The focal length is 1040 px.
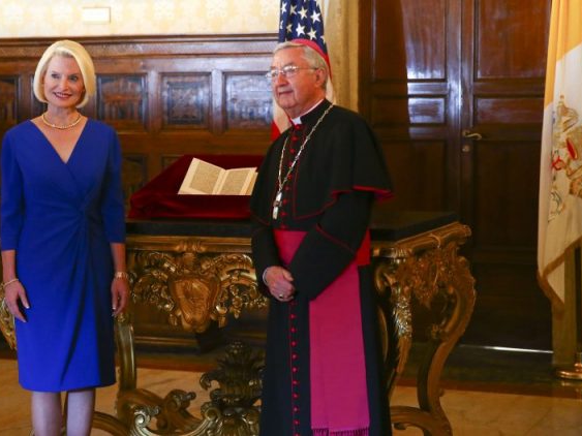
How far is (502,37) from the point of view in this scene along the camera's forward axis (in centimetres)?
749

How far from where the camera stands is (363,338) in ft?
12.0

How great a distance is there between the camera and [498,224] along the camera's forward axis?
762 cm

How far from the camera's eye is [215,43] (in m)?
7.78

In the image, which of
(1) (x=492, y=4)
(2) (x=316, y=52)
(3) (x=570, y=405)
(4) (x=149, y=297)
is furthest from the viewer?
(1) (x=492, y=4)

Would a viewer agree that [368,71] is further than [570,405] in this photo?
Yes

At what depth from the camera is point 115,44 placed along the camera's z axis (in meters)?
7.96

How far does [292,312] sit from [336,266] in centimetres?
26

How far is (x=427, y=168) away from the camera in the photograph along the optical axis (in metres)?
7.76

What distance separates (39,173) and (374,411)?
145 centimetres

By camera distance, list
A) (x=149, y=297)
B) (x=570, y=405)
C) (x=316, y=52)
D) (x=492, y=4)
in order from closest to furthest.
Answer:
(x=316, y=52) < (x=149, y=297) < (x=570, y=405) < (x=492, y=4)

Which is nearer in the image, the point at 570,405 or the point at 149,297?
the point at 149,297

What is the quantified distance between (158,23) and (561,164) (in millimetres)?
3233

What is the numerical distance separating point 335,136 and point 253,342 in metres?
4.32

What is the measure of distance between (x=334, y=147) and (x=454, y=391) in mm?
3135

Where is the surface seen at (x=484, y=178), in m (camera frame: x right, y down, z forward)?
(1.41, -0.29, 7.64)

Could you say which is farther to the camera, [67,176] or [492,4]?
[492,4]

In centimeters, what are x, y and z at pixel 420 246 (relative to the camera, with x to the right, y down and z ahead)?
(52, 11, 417)

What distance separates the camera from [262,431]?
12.4 feet

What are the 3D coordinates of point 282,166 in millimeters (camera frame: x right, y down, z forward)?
(-30, -184, 3748)

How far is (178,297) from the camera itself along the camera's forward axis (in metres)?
4.31

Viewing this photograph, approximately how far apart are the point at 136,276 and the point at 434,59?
13.0 ft

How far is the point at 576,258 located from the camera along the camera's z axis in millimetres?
6995
